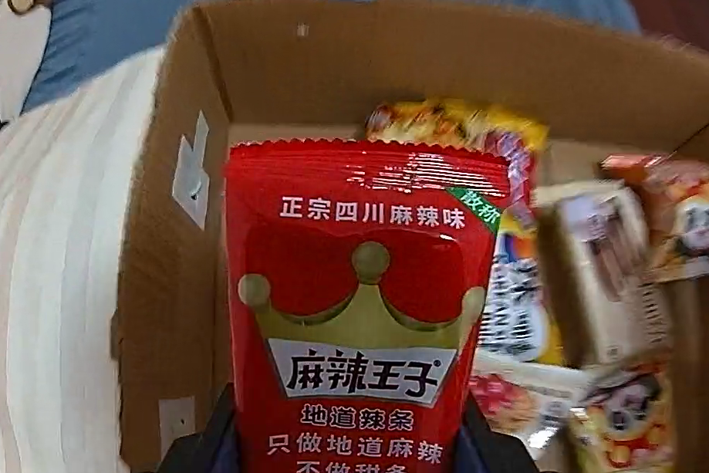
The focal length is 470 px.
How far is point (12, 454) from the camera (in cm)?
22.5
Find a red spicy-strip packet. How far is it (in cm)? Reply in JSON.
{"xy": [359, 248], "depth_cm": 8.9}
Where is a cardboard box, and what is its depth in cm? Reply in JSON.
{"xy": [269, 67], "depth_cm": 21.2}
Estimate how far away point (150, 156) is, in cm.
16.4
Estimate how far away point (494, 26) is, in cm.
18.1
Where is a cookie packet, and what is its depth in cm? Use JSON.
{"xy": [697, 238], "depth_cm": 21.0}
